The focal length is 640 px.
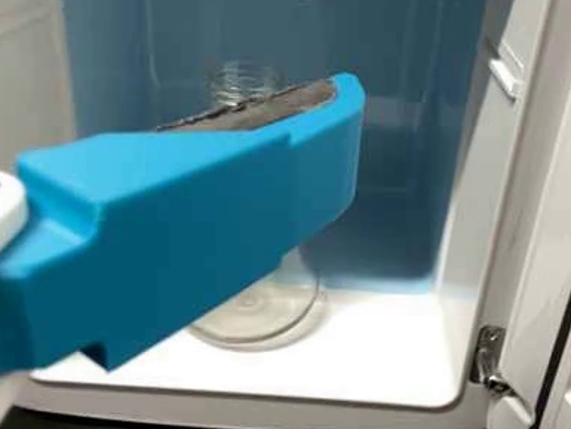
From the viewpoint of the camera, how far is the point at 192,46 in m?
0.43

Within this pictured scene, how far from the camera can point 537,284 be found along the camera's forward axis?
254mm

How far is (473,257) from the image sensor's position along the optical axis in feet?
0.97

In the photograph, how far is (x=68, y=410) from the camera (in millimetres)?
339

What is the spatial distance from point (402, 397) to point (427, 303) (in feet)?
0.24

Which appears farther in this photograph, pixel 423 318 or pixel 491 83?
pixel 423 318

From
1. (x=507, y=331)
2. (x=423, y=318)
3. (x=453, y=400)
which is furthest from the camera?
(x=423, y=318)

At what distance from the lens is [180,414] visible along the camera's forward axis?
1.098 ft

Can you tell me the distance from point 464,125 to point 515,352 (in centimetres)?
11.7

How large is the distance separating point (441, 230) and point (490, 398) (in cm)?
9.6

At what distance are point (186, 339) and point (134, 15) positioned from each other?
206 mm

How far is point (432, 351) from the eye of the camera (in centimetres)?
34.6

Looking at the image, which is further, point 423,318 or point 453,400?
point 423,318

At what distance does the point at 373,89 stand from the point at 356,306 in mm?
157

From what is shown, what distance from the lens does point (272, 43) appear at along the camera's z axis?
0.43m

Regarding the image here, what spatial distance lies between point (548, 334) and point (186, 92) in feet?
0.97

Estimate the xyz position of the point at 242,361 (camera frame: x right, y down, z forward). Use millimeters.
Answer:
(-21, 75, 342)

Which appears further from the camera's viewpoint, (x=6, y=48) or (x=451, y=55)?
(x=451, y=55)

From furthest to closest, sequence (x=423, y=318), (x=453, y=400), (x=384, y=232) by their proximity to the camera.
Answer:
(x=384, y=232) > (x=423, y=318) > (x=453, y=400)

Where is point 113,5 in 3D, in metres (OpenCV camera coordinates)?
(-0.101, -0.124, 0.388)

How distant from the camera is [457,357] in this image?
313mm

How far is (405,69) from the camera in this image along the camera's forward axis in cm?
43.4

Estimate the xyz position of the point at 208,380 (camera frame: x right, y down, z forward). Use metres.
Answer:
(-0.037, 0.081, 0.331)
